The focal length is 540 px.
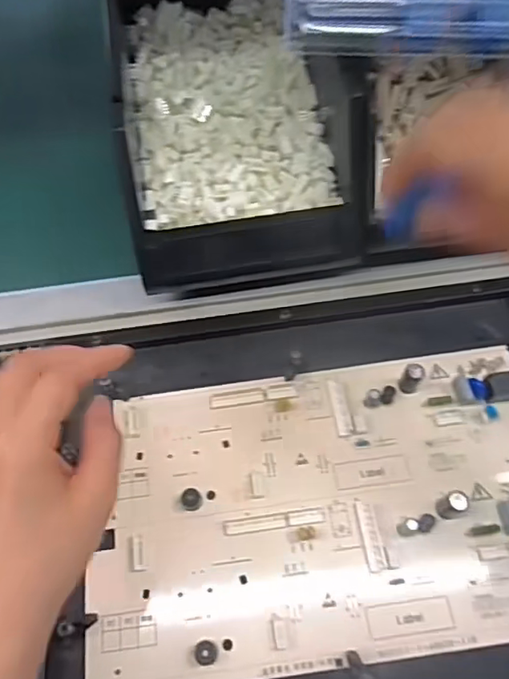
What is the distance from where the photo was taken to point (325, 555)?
31.5cm

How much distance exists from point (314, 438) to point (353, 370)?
5.5cm

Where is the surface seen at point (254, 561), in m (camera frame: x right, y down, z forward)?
(0.000, 0.131, 0.314)

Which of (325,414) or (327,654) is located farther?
(325,414)

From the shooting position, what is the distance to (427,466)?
34.0cm

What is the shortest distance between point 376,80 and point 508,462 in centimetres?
27.9

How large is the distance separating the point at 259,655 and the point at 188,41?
17.34 inches

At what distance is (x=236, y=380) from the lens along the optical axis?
0.373m

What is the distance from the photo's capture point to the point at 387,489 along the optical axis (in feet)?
1.090

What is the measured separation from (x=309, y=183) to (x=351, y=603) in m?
0.271

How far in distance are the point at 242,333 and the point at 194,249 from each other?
0.068 meters

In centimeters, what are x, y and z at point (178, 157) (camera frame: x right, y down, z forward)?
(-5.6, -13.3, 39.3)

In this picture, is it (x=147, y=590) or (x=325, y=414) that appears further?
(x=325, y=414)

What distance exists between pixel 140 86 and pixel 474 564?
0.399 m

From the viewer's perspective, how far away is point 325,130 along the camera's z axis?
1.279 feet

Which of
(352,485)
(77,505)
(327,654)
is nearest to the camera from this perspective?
(77,505)

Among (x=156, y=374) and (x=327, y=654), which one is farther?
(x=156, y=374)

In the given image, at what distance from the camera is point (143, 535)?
12.55 inches

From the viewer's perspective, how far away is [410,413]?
0.356m

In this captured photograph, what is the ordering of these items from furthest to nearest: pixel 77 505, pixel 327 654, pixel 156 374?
pixel 156 374 > pixel 327 654 > pixel 77 505

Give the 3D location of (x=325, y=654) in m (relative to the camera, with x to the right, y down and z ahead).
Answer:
(0.038, 0.171, 0.291)

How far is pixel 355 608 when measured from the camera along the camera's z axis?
0.301m

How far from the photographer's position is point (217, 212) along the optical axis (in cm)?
37.4
